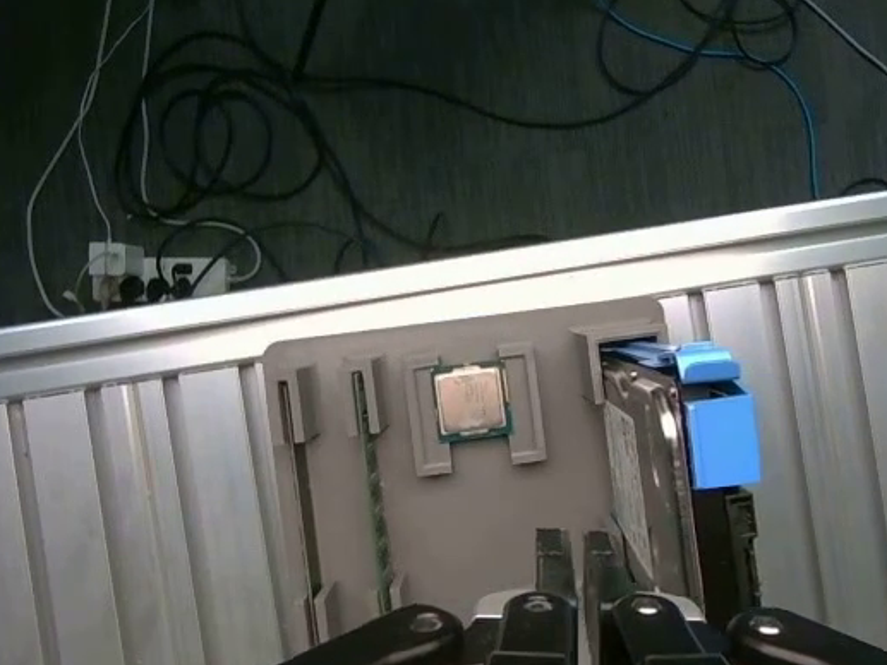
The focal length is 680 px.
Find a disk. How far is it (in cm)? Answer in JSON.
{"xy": [645, 467], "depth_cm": 24.0}
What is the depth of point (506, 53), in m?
1.155
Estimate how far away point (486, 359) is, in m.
0.342
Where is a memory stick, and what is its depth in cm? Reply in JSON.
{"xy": [376, 484], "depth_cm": 33.2}
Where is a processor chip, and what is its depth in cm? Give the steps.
Pixel: (470, 403)
Opposite edges: (467, 365), (476, 438)
Span in pixels = √((476 − 467)² + (438 − 365)²) = 74 px
Physical span ≈ 3.7 cm
Distance = focal length × physical span ÷ span in pixels = 680 × 3.7 ÷ 74 = 34.0 cm
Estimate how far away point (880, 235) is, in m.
0.365
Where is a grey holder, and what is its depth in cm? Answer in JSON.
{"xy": [340, 357], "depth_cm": 34.4}
